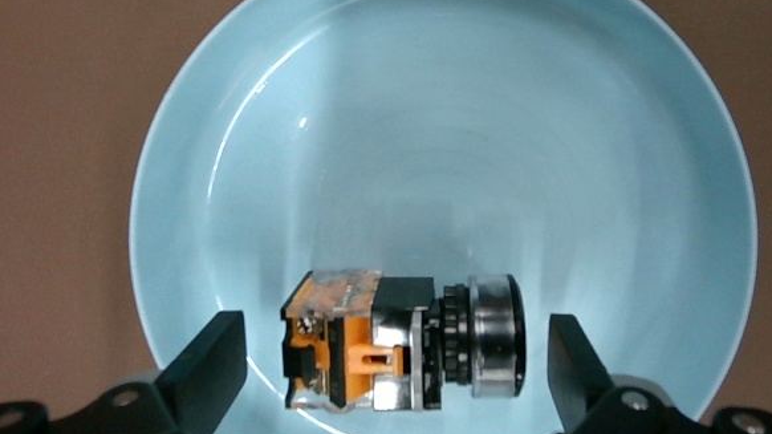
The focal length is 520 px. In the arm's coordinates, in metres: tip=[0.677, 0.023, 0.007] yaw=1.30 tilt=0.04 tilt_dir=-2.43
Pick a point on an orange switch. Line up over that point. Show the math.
Orange switch: at (397, 340)
Going straight down, the gripper lands at: (396, 342)
Error right in the image ≈ 0.004 m
Error up in the image ≈ 0.014 m
Image right, in the arm's axes = (cos(yaw), sin(yaw)) = (cos(1.30), sin(1.30)) = (0.267, 0.964)
Image up, in the arm's axes = (-sin(yaw), cos(yaw)) = (-0.964, 0.267)
Move = error right * image right + error up * image up = 0.004 * (0.267, 0.964) + 0.014 * (-0.964, 0.267) = (-0.012, 0.008) m
Target = tip + move = (0.677, 0.023) + (-0.012, 0.008) = (0.665, 0.031) m
Distance to move = sqrt((-0.012)^2 + 0.008^2) = 0.014 m
Lined up before moving (within 0.02 m)? 0.014 < 0.02, so yes
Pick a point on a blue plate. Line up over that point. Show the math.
Blue plate: at (438, 89)
Going straight down, the gripper lands at: (396, 342)
Error right in the image ≈ 0.015 m
Error up in the image ≈ 0.080 m
Image right, in the arm's axes = (cos(yaw), sin(yaw)) = (cos(1.30), sin(1.30)) = (0.267, 0.964)
Image up, in the arm's axes = (-sin(yaw), cos(yaw)) = (-0.964, 0.267)
Move = error right * image right + error up * image up = 0.015 * (0.267, 0.964) + 0.080 * (-0.964, 0.267) = (-0.073, 0.036) m
Target = tip + move = (0.677, 0.023) + (-0.073, 0.036) = (0.604, 0.059) m
Distance to move = sqrt((-0.073)^2 + 0.036^2) = 0.081 m
Lined up before moving (within 0.02 m)? 0.081 >= 0.02, so no
